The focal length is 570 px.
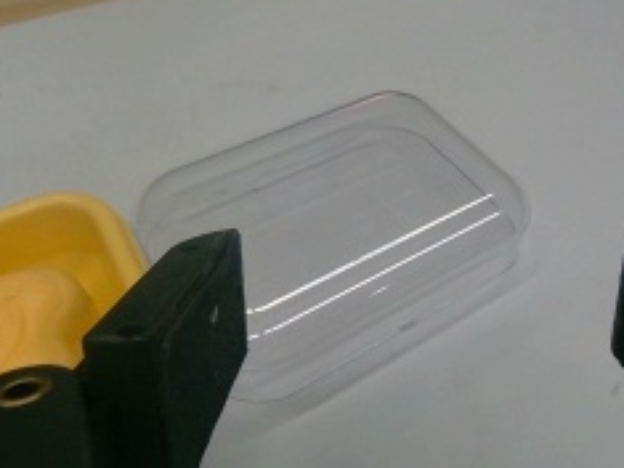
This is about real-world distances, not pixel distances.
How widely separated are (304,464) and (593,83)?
24.2 cm

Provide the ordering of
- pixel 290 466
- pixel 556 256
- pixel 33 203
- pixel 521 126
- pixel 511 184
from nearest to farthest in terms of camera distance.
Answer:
pixel 290 466 < pixel 33 203 < pixel 556 256 < pixel 511 184 < pixel 521 126

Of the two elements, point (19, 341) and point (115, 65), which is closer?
point (19, 341)

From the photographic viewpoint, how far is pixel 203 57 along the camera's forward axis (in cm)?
31.0

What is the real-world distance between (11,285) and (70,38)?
207 millimetres

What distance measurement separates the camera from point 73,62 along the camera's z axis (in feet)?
1.013

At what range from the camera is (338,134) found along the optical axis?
0.267 m

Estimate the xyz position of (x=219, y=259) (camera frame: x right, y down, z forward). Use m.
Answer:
(-0.014, 0.004, 0.088)

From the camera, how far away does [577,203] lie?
234 millimetres

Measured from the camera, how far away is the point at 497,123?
269 mm

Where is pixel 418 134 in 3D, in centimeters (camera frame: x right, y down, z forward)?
(5.0, -4.7, 26.5)

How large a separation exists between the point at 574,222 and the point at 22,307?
19.8cm

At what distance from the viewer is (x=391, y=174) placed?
0.815 ft

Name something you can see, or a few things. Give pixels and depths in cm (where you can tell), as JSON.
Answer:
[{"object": "clear rectangular plastic lid", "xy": [343, 230]}, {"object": "yellow tub", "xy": [75, 227], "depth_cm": 19.6}]

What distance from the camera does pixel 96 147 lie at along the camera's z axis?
265 mm

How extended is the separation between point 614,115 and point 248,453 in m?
0.232

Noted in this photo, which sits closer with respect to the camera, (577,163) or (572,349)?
(572,349)

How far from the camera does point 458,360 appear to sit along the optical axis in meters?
0.190
